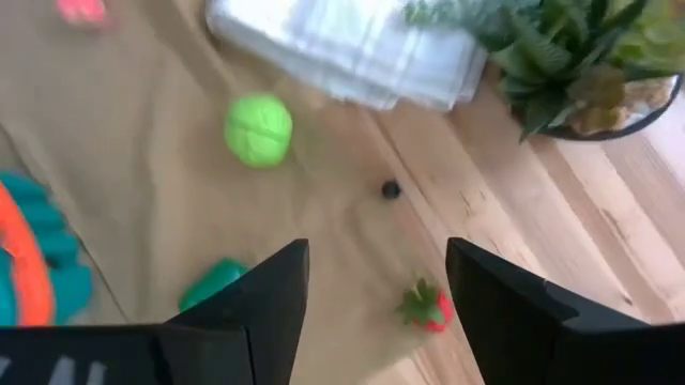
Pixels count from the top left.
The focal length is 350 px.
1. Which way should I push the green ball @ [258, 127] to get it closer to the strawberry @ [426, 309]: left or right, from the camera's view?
Right.
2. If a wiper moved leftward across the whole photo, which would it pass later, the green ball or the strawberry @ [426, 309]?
The green ball.
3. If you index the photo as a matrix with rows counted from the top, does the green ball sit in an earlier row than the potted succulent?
No.
